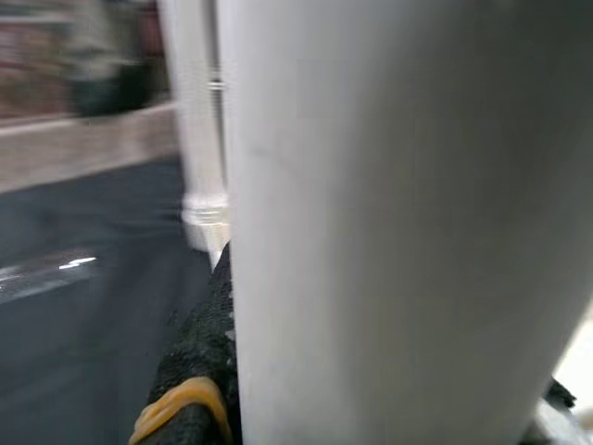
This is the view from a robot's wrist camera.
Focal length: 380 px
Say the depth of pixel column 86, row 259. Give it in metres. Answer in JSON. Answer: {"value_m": 0.313}
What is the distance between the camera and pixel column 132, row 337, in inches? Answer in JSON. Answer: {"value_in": 10.0}
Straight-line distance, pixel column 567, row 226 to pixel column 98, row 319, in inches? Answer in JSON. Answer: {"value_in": 11.2}
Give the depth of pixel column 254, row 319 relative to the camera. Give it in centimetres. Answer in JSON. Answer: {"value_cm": 6.2}
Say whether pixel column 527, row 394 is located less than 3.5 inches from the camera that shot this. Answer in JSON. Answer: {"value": true}
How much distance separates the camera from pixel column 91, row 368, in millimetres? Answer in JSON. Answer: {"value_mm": 232}
